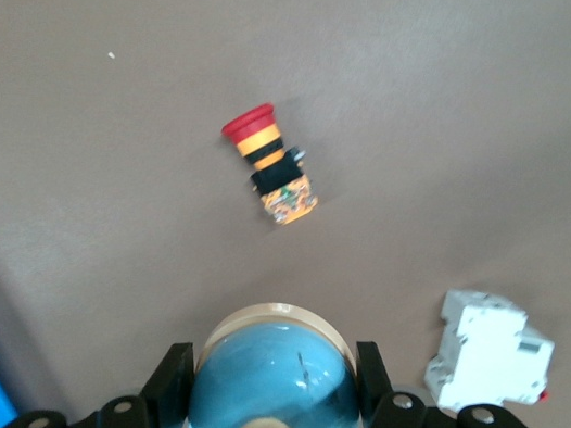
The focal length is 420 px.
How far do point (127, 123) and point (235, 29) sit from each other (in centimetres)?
10.1

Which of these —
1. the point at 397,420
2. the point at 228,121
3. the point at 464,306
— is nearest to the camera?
the point at 397,420

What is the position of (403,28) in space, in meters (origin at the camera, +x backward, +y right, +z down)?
(-0.285, 0.082, -0.128)

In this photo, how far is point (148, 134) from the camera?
30.3 centimetres

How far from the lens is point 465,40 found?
28.4 centimetres

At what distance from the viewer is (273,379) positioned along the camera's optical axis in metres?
0.13

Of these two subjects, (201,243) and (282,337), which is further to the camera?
(201,243)

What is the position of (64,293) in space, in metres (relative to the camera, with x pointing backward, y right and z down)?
(-0.322, -0.167, 0.060)

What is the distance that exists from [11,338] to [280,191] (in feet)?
0.79

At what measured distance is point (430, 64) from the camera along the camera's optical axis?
287 millimetres

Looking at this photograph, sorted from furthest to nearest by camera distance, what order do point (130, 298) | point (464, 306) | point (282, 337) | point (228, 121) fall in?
point (130, 298) > point (228, 121) > point (464, 306) > point (282, 337)

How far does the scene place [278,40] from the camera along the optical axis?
29.0 centimetres

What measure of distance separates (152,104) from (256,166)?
0.09 meters

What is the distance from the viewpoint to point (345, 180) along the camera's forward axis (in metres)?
0.30

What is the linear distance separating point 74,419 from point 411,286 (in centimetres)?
28.3

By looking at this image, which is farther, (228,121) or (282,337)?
(228,121)

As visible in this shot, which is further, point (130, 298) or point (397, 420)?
point (130, 298)

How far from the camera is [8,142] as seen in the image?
0.31 metres

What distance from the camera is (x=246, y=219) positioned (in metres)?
0.31

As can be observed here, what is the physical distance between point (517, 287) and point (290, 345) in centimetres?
24.1

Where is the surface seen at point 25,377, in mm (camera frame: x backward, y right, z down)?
(-333, -202, 127)

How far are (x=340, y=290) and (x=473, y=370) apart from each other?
0.10 metres

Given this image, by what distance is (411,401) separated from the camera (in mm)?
112
